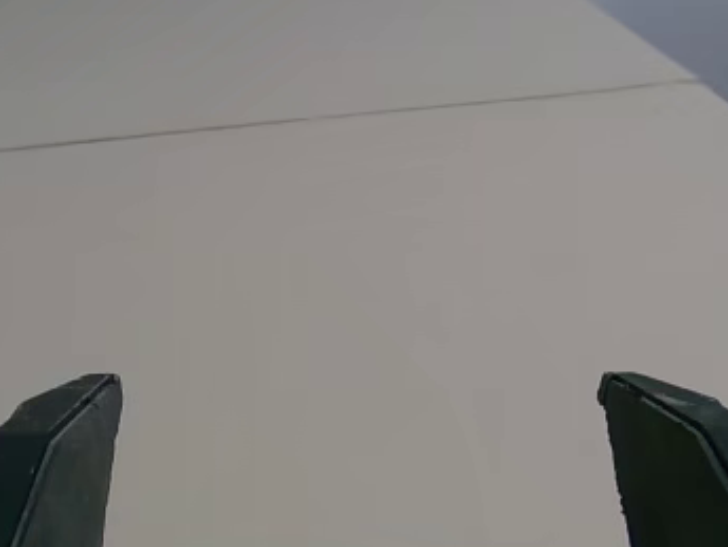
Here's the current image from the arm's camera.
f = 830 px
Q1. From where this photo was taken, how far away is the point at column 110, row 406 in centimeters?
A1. roughly 11.3 centimeters

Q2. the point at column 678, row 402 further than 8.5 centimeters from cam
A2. yes

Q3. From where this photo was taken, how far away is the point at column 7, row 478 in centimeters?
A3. roughly 8.7 centimeters

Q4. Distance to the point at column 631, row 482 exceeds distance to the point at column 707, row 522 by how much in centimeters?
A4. roughly 2.1 centimeters

